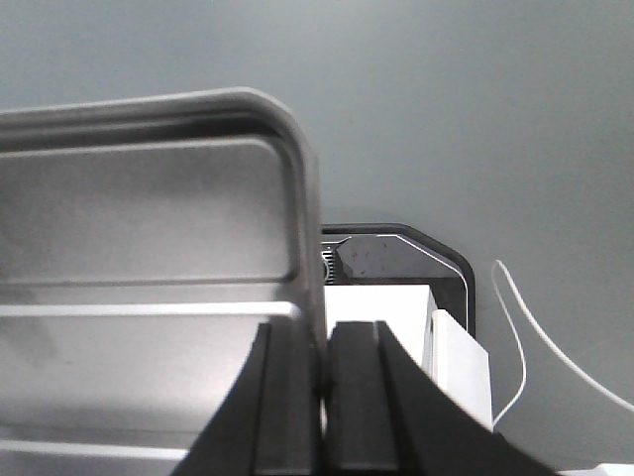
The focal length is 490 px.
Input: Need to know if the spot at x=308, y=307 is further from the camera than the spot at x=560, y=456. True or false?
Output: false
Input: What depth would a depth sensor at the camera report for the spot at x=165, y=458 (mm)? Roughly is fine. Say it as you would aloud.
Output: one hundred ninety-two millimetres
Input: Please tell me the depth of the spot at x=242, y=183 as seen from the camera. (Unit: mm) Roughly is fine. Say it as you would aloud.
Output: one hundred forty-two millimetres
Input: Is distance camera to the spot at x=379, y=388 smaller than 80 millimetres? True or false?
Output: false
Input: I want to know how far the spot at x=308, y=307 is from the spot at x=379, y=388. (Unit: mm) Roughly is fine. Say it as you would aloud.
Output: forty-three millimetres
Input: what depth is the spot at x=111, y=441 at
(Unit: mm) Roughly is fine. Say it as you would aloud.
Output: one hundred ninety-seven millimetres
